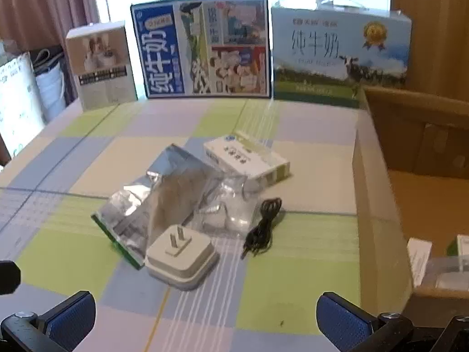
If you moved each item into the custom-cut foam slot meant for the other, which would refuse to go in, the blue box at (329, 49) or the white two-prong plug adapter?
Answer: The blue box
Placing ten identical items end to end, which would make the longer row: ten of the blue box at (329, 49) or the white two-prong plug adapter?
Answer: The blue box
